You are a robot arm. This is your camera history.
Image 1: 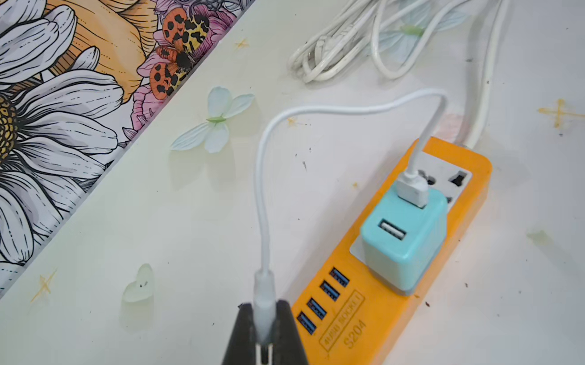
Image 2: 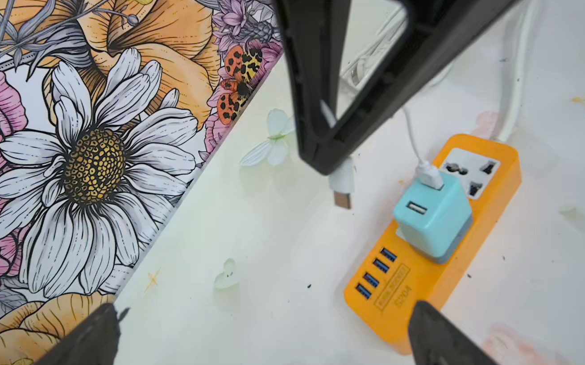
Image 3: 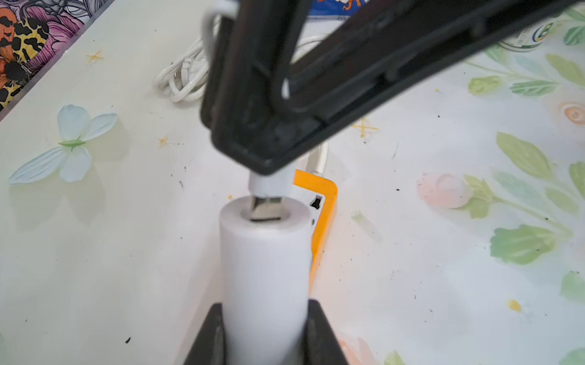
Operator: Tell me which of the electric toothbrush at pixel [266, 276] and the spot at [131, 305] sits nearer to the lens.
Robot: electric toothbrush at pixel [266, 276]
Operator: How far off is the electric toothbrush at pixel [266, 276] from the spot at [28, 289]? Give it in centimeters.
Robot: 27.9
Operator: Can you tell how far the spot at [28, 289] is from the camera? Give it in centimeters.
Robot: 24.2
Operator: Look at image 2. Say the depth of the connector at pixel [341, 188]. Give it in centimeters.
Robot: 11.5
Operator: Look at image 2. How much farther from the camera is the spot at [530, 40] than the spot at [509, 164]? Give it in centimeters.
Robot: 7.5
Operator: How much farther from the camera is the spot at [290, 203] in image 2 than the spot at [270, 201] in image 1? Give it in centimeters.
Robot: 8.2
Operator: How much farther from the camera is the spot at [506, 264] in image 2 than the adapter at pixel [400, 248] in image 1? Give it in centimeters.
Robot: 8.5
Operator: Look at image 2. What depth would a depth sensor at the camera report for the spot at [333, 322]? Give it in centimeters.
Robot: 26.9
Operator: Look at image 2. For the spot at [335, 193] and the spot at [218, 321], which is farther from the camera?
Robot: spot at [218, 321]
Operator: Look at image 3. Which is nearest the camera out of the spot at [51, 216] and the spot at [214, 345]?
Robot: spot at [214, 345]
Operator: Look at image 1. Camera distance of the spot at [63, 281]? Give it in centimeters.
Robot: 31.5
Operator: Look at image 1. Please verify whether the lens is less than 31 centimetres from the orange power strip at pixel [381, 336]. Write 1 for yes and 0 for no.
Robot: 1
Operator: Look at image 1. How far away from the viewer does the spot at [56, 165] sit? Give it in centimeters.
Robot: 37.0
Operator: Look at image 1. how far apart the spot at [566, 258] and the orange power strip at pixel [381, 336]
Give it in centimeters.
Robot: 11.6
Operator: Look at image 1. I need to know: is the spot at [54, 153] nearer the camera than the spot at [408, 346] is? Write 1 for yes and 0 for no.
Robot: 0
